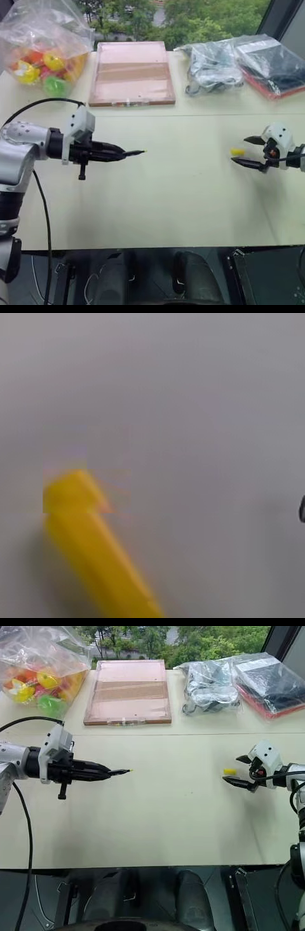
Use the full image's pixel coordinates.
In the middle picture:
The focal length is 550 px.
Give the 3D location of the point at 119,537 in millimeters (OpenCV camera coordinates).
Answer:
(-7, 15, 115)

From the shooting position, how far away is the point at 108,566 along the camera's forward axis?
0.353 ft

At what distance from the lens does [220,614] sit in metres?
0.11

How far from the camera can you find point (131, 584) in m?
0.11

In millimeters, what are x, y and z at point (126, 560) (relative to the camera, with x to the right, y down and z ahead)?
(-5, 19, 110)

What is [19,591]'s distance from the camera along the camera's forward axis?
10.4cm

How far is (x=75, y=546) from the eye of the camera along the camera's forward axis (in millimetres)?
108

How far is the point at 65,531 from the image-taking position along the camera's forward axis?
0.11 meters

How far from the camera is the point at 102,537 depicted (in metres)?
0.11

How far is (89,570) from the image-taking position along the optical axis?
0.352ft

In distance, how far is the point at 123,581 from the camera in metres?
0.11
